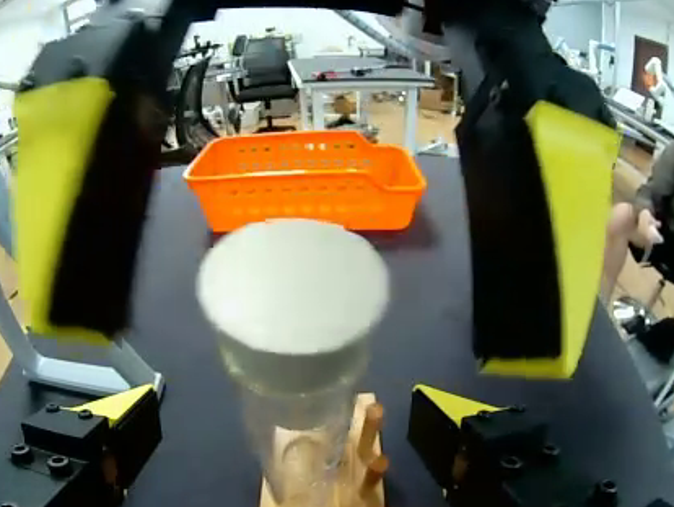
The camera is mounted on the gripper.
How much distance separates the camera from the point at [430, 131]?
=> 3.336m
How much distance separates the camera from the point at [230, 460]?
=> 0.209m
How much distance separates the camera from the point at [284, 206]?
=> 0.411m
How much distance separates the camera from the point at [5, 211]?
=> 0.129m
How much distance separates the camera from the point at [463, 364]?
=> 0.282m
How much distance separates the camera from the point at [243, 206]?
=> 0.407m
